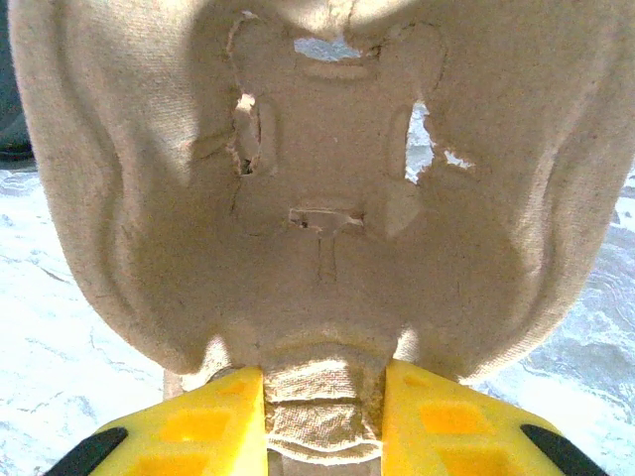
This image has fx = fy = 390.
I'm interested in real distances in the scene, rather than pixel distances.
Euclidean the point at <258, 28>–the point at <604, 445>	284 mm
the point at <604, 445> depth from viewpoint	225 mm
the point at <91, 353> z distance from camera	281 mm
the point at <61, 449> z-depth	297 mm
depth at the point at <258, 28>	86 mm
